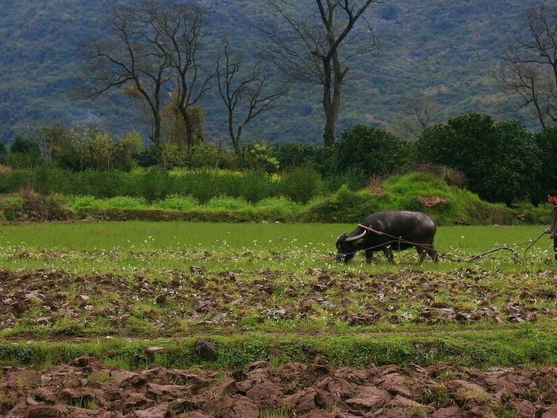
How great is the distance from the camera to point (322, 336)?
954cm

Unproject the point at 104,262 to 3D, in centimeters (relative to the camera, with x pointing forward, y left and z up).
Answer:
(1654, 359, -110)

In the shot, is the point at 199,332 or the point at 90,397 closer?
the point at 90,397

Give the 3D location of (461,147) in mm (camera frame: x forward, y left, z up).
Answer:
(37562, -8719, 2943)

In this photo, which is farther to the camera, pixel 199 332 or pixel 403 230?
pixel 403 230

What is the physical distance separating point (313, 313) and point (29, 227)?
17.4 meters

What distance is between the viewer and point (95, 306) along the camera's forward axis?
11.1 metres

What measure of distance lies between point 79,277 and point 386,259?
25.6ft

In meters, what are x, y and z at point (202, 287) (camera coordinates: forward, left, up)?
(12.72, 1.21, -1.26)

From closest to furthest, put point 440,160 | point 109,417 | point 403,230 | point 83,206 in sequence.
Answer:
point 109,417 < point 403,230 < point 83,206 < point 440,160

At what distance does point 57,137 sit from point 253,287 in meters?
56.0

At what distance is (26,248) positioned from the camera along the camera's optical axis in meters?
19.2

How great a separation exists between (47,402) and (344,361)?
11.0ft

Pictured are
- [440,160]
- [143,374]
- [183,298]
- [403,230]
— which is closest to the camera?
[143,374]

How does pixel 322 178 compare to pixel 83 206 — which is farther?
pixel 322 178

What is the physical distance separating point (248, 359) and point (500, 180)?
2994cm

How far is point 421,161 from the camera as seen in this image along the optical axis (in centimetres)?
3895

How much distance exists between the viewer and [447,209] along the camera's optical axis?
32506 mm

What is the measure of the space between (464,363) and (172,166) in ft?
139

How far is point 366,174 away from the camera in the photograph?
38615 millimetres

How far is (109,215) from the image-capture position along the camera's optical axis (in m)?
30.9

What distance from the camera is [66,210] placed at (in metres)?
30.6

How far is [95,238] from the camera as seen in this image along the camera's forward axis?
71.6ft
